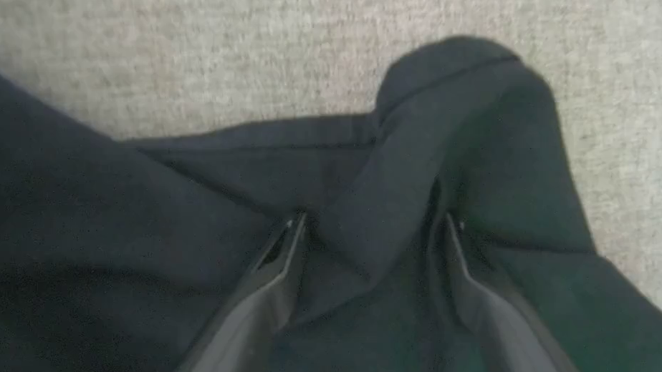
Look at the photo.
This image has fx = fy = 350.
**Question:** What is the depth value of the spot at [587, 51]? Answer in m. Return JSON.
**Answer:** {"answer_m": 0.103}

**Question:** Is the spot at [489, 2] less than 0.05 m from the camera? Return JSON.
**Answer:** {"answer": false}

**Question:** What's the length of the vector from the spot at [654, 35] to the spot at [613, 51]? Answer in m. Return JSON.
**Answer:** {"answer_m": 0.018}

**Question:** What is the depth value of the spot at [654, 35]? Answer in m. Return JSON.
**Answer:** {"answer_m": 0.104}

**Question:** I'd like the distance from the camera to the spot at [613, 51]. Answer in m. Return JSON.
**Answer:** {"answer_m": 0.104}

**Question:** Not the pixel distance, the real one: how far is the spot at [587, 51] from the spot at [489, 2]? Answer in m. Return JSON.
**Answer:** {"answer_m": 0.037}

